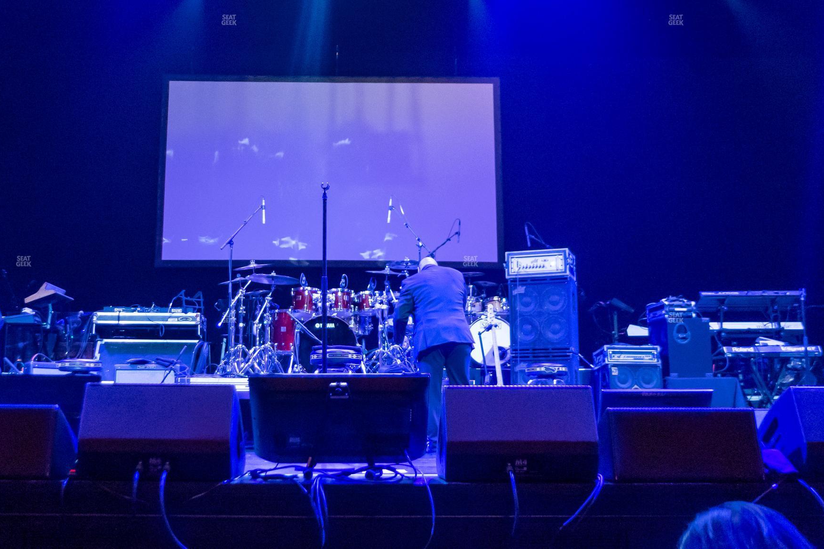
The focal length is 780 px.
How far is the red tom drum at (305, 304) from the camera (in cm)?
794.5
